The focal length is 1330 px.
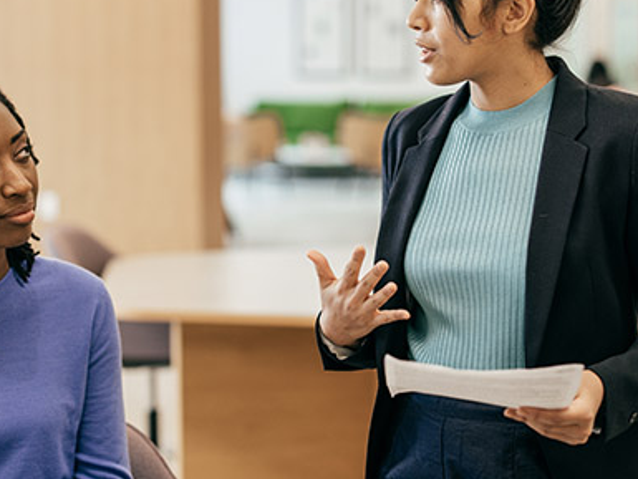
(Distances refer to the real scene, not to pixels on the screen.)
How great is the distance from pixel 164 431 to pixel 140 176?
176 centimetres

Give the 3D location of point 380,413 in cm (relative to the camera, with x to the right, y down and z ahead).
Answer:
(9, 24, 185)

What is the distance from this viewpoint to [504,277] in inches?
67.9

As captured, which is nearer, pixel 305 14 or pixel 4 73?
pixel 4 73

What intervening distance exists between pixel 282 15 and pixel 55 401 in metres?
16.2

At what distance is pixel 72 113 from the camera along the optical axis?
675cm

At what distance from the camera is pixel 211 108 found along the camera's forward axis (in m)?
6.80

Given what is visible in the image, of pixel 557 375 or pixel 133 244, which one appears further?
pixel 133 244

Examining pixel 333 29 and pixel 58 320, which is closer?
pixel 58 320

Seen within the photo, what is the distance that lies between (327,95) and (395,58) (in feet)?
3.41

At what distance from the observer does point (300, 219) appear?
12.5 meters

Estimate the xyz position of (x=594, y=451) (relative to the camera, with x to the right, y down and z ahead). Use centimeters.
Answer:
(36, 27, 170)

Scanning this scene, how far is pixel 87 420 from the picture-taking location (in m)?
1.91

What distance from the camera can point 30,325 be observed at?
6.15 ft

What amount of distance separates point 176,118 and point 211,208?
49 centimetres

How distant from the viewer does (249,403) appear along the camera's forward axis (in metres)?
4.26

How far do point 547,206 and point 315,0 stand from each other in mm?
16223

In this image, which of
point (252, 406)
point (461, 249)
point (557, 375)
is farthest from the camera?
point (252, 406)

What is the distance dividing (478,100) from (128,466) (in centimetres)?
74

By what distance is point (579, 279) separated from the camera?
5.57ft

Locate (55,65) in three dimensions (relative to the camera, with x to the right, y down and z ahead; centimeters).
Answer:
(-133, -88, 675)

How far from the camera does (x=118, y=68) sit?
669 centimetres

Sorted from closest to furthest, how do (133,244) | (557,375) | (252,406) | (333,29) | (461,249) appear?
(557,375)
(461,249)
(252,406)
(133,244)
(333,29)
